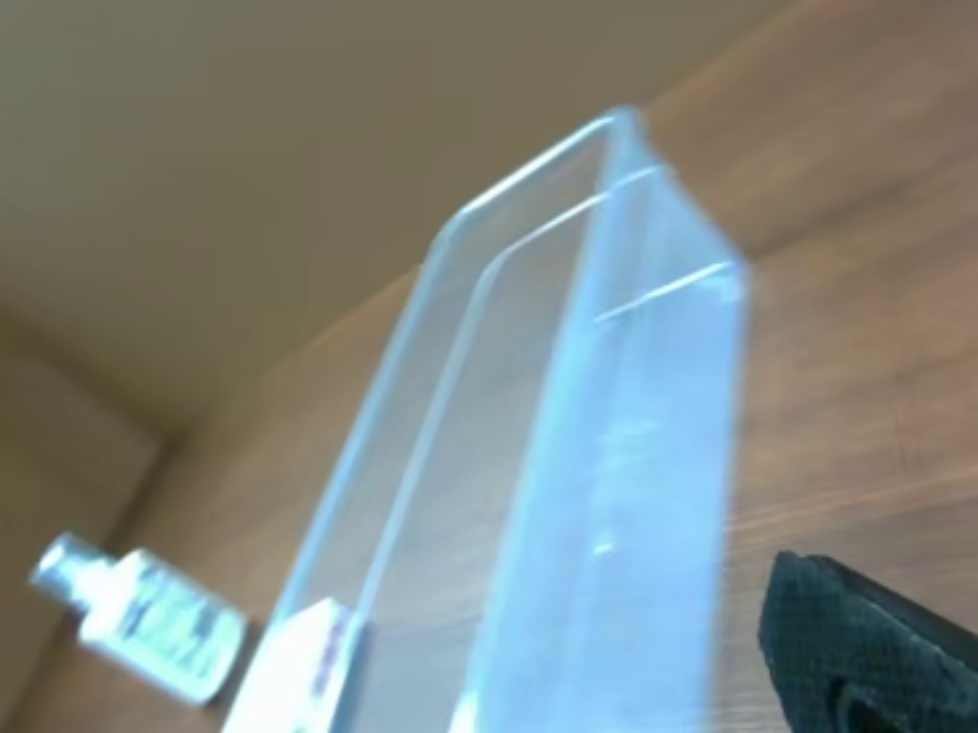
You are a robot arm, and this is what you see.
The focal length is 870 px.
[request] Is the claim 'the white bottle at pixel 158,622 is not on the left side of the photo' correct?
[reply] no
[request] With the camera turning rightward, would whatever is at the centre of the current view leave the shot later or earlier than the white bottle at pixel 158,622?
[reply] later
